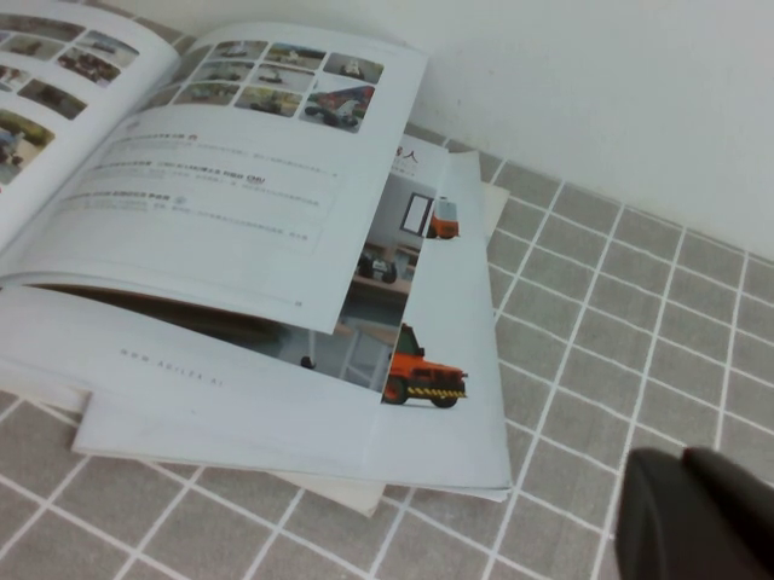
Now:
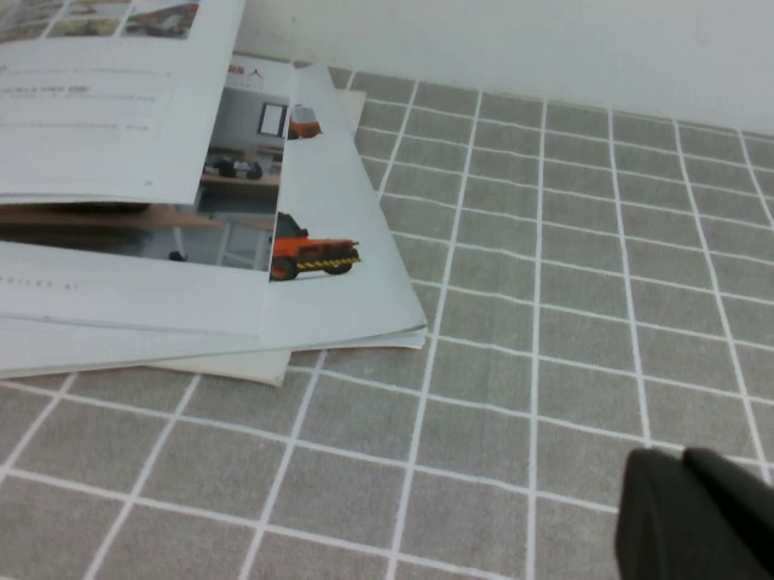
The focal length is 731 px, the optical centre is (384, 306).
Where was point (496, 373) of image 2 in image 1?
[564, 546]
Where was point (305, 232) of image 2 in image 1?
[422, 352]
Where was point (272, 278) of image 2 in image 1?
[384, 399]
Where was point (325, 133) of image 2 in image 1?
[462, 236]
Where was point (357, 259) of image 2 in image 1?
[463, 394]
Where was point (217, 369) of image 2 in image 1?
[319, 488]
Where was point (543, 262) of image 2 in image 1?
[638, 426]
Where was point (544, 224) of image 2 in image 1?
[649, 380]
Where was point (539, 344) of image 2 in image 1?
[612, 521]
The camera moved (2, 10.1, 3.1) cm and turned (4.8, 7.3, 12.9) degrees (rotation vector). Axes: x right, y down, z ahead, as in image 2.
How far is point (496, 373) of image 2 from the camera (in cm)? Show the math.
Match in image 1: (564, 546)
Lens distortion: small
With the camera's turn undone = (564, 546) rotated by (-4.8, -7.3, -12.9) degrees = (528, 571)
Parallax in y = 571 - 373 = 198 px
Pixels from centre = 571 - 306 = 265 px
Depth = (focal length * move down - pixels from centre * move ahead) / parallax = (731 * 10.1 - 265 * 3.1) / 198 = (7383.1 - 821.5) / 198 = 6561.6 / 198 = 33.1 cm
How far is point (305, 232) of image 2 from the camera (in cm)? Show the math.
Match in image 1: (422, 352)
Lens distortion: small
With the camera's turn undone = (422, 352) rotated by (-4.8, -7.3, -12.9) degrees = (346, 414)
Parallax in y = 414 - 232 = 182 px
Pixels from centre = 414 - 306 = 108 px
Depth = (focal length * move down - pixels from centre * move ahead) / parallax = (731 * 10.1 - 108 * 3.1) / 182 = (7383.1 - 334.8) / 182 = 7048.3 / 182 = 38.7 cm
